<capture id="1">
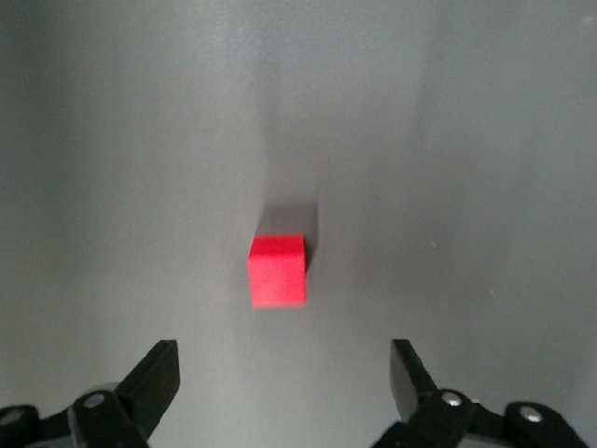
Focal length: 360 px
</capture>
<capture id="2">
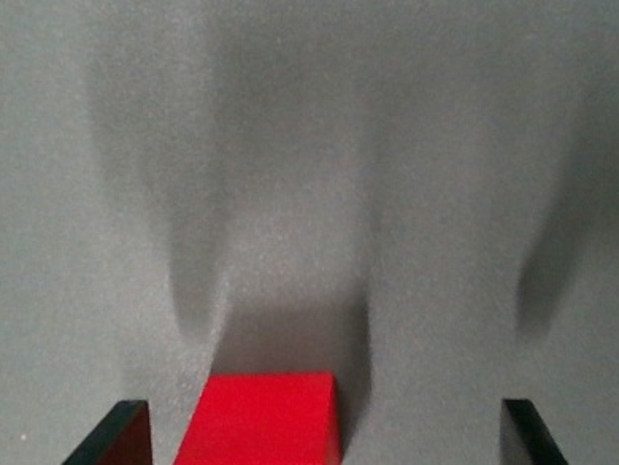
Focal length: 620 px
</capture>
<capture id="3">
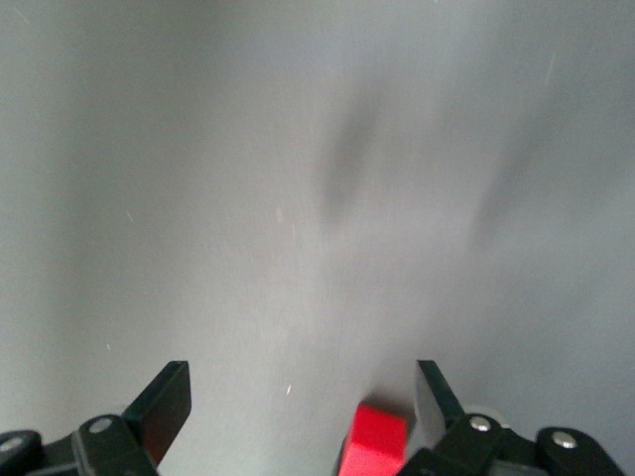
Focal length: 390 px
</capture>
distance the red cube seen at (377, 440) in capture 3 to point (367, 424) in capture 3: 13 mm
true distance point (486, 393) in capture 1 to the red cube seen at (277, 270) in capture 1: 223 mm
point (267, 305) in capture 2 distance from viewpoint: 159 mm
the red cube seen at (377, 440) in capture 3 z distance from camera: 242 mm
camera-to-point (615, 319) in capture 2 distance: 151 mm
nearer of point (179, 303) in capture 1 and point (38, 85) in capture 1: Point (38, 85) in capture 1
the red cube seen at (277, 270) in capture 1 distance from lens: 224 mm
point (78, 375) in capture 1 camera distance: 294 mm
